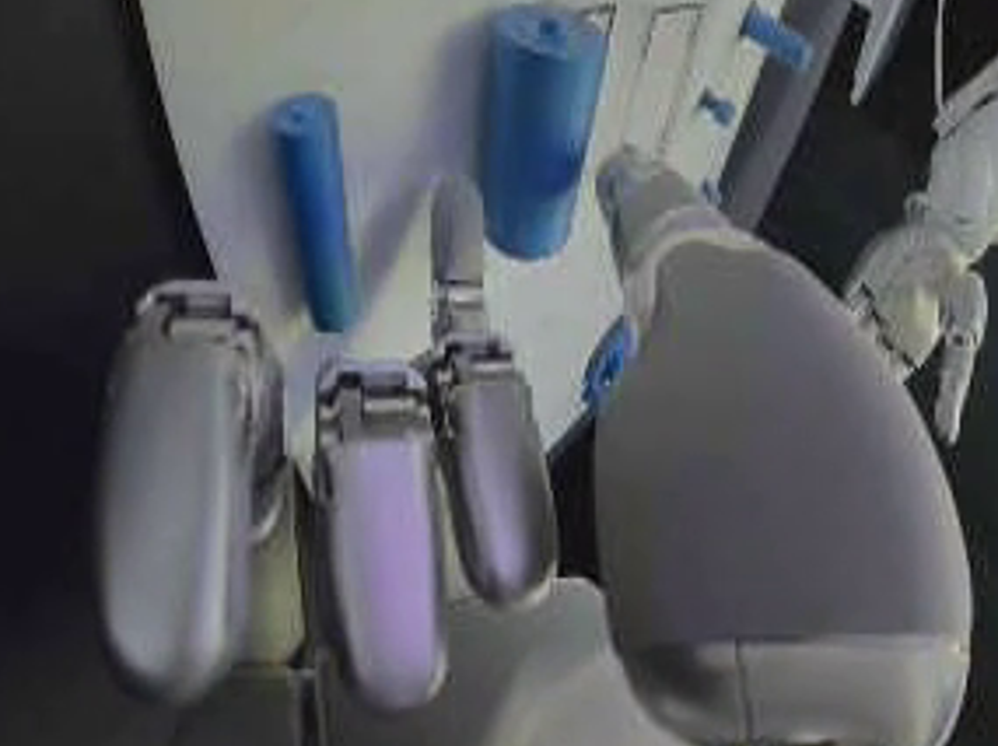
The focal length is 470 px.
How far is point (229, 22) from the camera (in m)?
0.072
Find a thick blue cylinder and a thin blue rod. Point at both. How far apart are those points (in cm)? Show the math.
Thick blue cylinder: at (541, 127), depth: about 12.4 cm
Thin blue rod: at (313, 208), depth: about 9.3 cm
Offset across the image: about 5.3 cm
Depth offset = 12.4 - 9.3 = 3.1 cm
Distance = sqrt(offset across the image^2 + depth offset^2) = sqrt(5.3^2 + 3.1^2) = 6.1 cm
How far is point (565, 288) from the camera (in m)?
0.262
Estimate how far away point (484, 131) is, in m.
0.147
